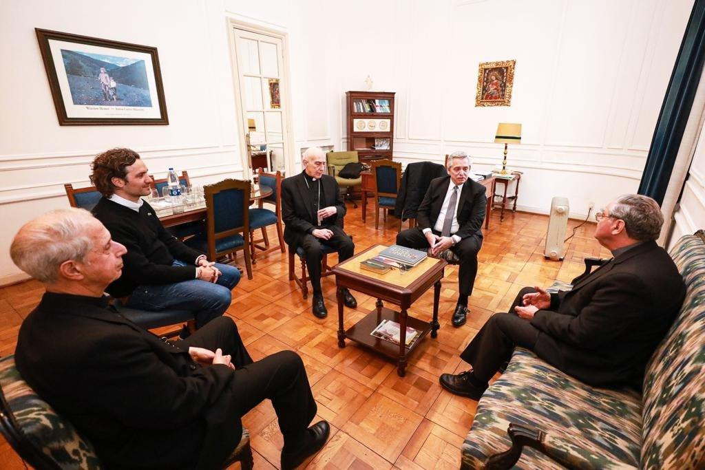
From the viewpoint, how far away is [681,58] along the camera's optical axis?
2.76m

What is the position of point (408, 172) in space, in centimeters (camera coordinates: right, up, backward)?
(60, 67, -362)

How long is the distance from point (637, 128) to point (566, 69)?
3.75ft

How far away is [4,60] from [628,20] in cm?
626

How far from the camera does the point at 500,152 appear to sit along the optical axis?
17.1 feet

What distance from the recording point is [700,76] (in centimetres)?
251

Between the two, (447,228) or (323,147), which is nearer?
(447,228)

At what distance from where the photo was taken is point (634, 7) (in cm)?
387

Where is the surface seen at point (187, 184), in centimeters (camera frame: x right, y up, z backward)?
(-169, 52, -346)

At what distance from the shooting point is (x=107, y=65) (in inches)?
129

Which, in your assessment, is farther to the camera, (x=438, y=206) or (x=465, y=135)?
(x=465, y=135)

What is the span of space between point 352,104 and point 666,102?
405 cm

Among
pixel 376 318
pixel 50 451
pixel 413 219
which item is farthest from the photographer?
pixel 413 219

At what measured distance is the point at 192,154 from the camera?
13.4ft

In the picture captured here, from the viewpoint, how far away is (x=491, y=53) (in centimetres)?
493

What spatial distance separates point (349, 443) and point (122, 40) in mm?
4099

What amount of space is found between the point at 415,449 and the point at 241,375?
0.89m

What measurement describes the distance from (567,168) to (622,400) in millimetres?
4258

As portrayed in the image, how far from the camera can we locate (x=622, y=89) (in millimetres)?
4121

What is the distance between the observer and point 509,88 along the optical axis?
488 centimetres

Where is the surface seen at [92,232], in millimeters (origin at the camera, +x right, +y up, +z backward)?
(-754, 6, -978)

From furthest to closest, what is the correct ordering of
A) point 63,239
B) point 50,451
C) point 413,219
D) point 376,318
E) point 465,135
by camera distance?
point 465,135 → point 413,219 → point 376,318 → point 63,239 → point 50,451

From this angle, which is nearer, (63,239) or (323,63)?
(63,239)
